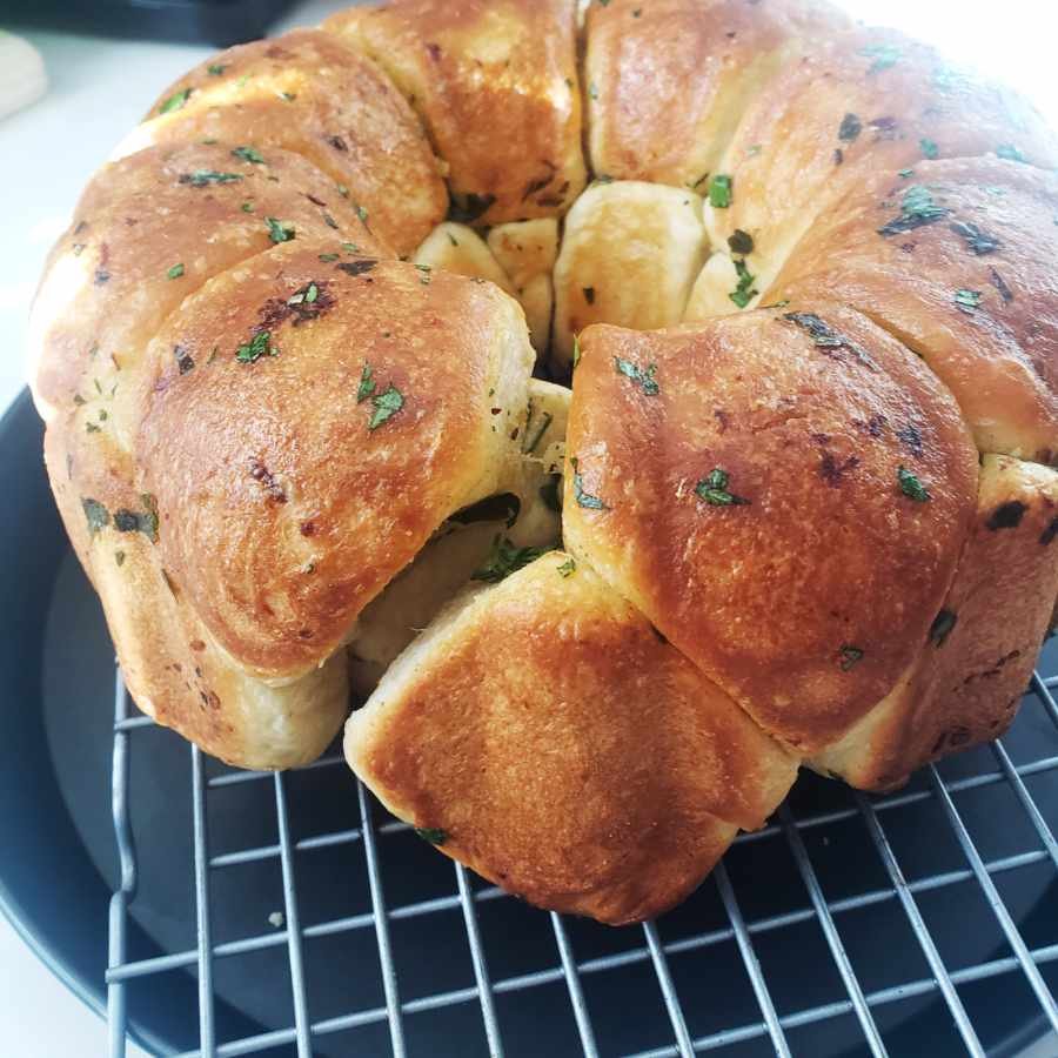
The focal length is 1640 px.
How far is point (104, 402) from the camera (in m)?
0.27
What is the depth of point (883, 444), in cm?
24.2
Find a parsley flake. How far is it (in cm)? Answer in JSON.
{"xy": [504, 561], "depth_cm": 26.0}
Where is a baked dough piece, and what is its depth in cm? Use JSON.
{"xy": [564, 749], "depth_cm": 24.6}
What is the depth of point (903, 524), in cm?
23.9
